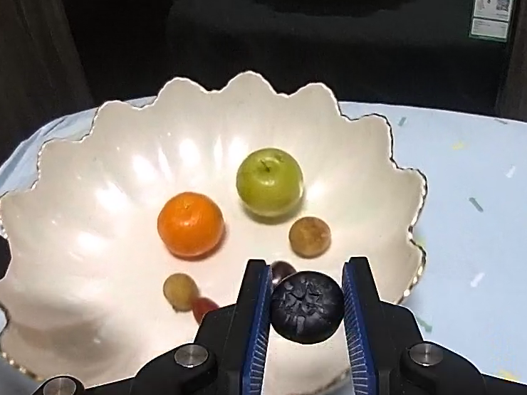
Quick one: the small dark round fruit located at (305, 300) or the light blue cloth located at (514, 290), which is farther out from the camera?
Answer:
light blue cloth
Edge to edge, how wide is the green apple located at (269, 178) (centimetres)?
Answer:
4.6
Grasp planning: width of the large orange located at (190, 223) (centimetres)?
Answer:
4.4
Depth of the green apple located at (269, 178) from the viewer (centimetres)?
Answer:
29.6
